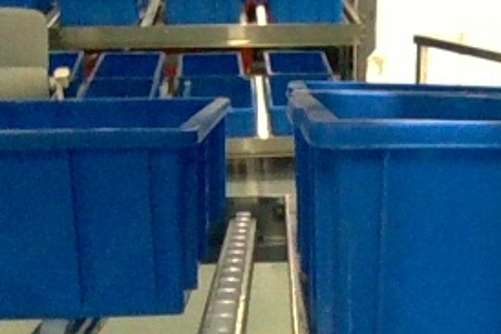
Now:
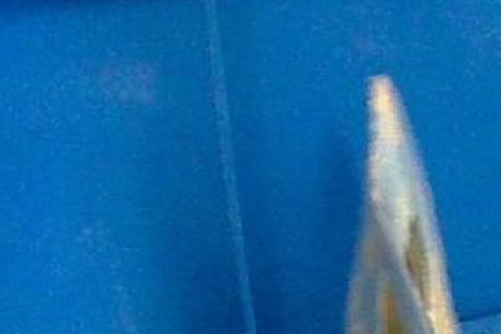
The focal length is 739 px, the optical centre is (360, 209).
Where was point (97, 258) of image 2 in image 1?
[470, 298]
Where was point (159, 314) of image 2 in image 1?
out of view
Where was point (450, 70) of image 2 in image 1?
out of view
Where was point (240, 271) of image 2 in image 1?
out of view
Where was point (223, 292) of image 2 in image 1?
out of view
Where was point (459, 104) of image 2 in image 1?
out of view
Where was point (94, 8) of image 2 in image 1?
out of view
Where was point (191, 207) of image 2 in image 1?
out of view
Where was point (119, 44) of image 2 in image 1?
out of view
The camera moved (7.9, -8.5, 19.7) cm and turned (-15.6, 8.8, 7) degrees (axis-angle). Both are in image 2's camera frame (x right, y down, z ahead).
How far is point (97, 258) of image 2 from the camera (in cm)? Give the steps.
In image 1: (470, 298)
Lens distortion: small
Without the rotation = (470, 298) rotated by (15.6, -8.8, -7) degrees = (353, 89)
Shift in x = 353 - 97 = 256 px
Pixels from centre = 353 - 360 = -7 px
Depth = (focal length · move right - pixels from centre · move ahead) / shift = (739 · 7.9 - (-7) · 19.7) / 256 = (5838.1 - (-137.9)) / 256 = 5976 / 256 = 23.3 cm
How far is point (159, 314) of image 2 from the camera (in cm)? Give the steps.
In image 1: out of view, so can't triangulate
Depth ≈ 24.8 cm
